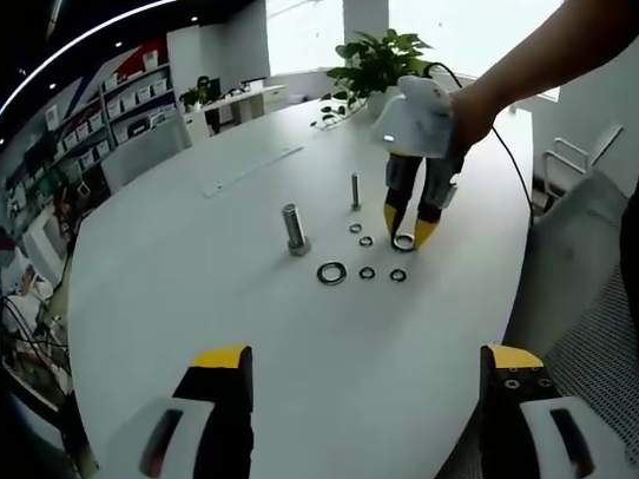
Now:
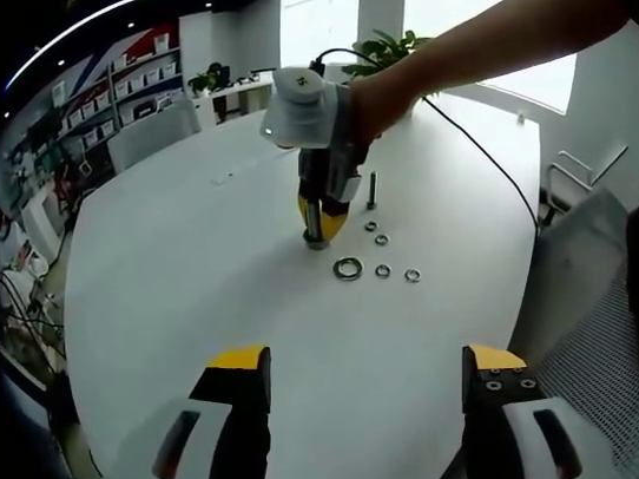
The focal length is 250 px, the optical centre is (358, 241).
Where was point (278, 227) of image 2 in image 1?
[268, 235]
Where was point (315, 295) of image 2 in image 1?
[300, 301]
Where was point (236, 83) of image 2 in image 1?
[227, 94]
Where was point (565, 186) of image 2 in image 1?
[561, 173]
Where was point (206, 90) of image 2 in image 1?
[198, 104]
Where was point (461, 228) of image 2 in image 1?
[450, 223]
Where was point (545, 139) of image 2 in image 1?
[537, 127]
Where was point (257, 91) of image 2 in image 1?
[248, 101]
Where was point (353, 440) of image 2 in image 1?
[338, 444]
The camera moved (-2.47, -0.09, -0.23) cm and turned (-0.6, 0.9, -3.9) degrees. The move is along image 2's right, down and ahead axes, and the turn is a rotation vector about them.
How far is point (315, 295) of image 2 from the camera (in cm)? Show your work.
In image 1: (300, 301)
Lens distortion: small
Without the rotation = (300, 301) rotated by (0.6, -0.9, 3.9) degrees = (292, 294)
Parallax in x = 292 - 315 = -23 px
Pixels from centre = 292 - 358 = -66 px
Depth = (focal length × move right - pixels from centre × move ahead) / parallax = (250 × (-2.47) - (-66) × (-0.23)) / (-23) = (-617.5 - 15.18) / (-23) = -632.68 / (-23) = 27.5 cm
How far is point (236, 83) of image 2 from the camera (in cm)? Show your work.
In image 1: (227, 94)
Lens distortion: too large to triangulate
Estimated depth ≈ 241.0 cm
